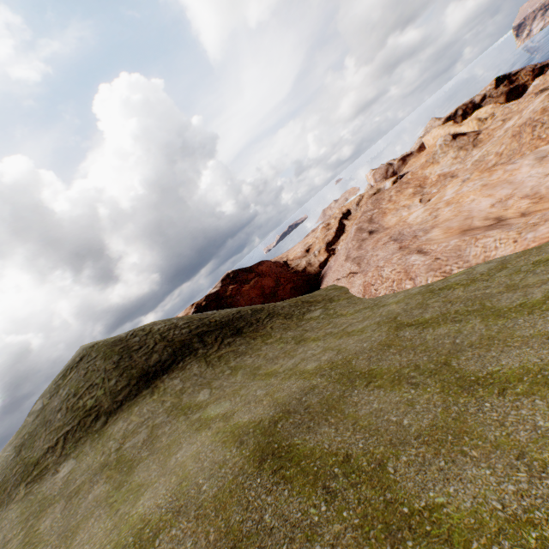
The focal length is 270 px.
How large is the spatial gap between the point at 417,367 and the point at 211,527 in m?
5.64

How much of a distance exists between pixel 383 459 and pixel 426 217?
20566 millimetres

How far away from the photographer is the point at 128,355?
1875cm

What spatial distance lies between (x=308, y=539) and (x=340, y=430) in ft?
7.92

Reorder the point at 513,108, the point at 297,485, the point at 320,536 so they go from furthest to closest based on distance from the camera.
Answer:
the point at 513,108
the point at 297,485
the point at 320,536

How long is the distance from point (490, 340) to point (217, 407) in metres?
9.65

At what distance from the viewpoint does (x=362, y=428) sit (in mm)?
5832

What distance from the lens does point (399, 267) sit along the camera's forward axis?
52.9ft

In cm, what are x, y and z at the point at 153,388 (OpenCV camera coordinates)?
(-695, 651, 1572)

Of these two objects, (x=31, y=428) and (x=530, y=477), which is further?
(x=31, y=428)

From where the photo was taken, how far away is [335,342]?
11664mm

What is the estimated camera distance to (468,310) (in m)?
8.55

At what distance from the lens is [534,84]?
3597 cm

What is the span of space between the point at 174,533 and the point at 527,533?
5.43 metres

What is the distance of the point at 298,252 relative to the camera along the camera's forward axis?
56.8 m

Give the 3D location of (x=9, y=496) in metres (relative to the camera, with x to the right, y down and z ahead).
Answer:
(-12.32, 10.32, 12.78)

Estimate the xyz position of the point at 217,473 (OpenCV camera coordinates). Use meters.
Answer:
(-1.28, 4.45, 6.15)

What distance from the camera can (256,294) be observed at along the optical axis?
35406mm

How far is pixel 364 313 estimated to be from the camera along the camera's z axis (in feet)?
47.2

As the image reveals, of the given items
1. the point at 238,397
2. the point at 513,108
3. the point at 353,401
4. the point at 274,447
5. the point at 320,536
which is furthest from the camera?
the point at 513,108

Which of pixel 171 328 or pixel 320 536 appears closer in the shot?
pixel 320 536

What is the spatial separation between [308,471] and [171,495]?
3.50 m
